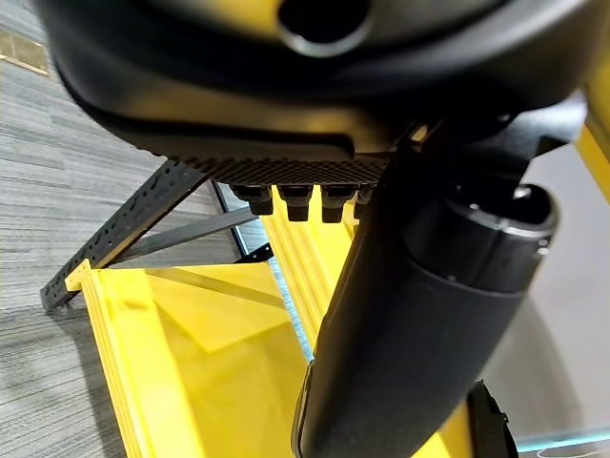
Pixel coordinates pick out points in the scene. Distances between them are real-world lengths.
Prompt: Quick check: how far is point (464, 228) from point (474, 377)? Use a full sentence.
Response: Measured point to point, point (464, 228) and point (474, 377) are 5 centimeters apart.

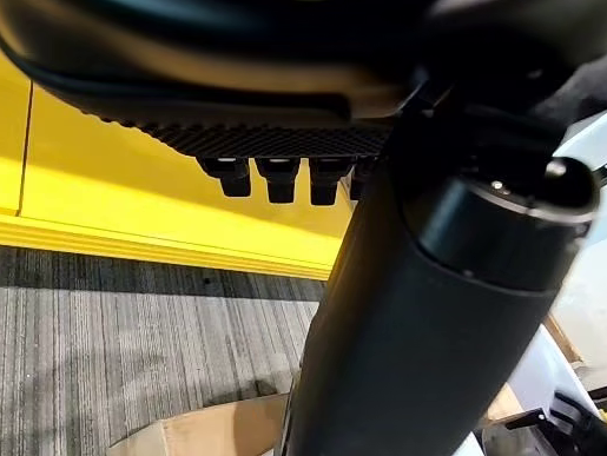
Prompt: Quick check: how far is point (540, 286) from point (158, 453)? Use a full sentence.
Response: Measured point to point, point (540, 286) and point (158, 453) are 47 centimeters apart.

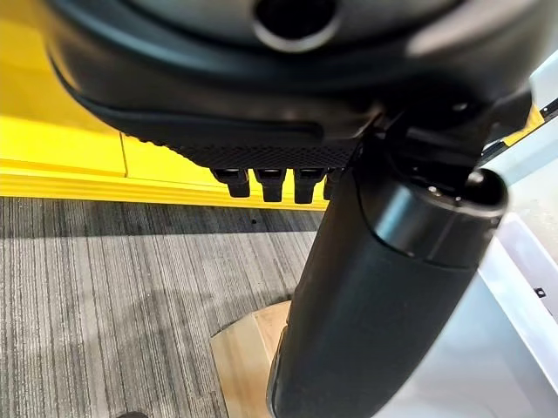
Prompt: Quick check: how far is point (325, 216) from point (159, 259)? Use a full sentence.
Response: Measured point to point, point (325, 216) and point (159, 259) are 54 centimeters apart.

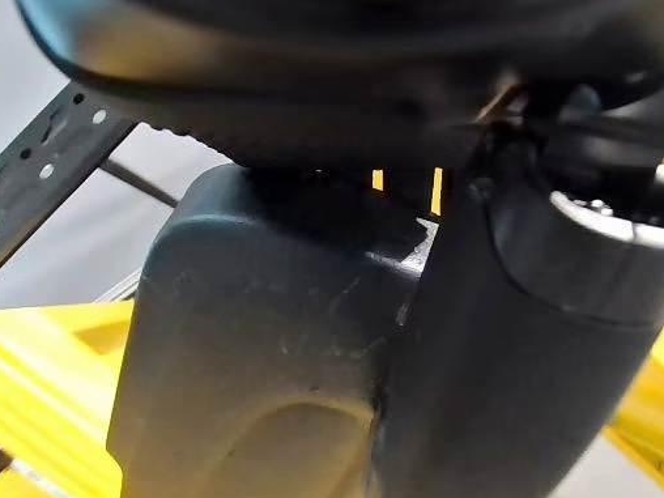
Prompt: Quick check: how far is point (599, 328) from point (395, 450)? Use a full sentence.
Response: Measured point to point, point (599, 328) and point (395, 450) are 5 centimeters apart.

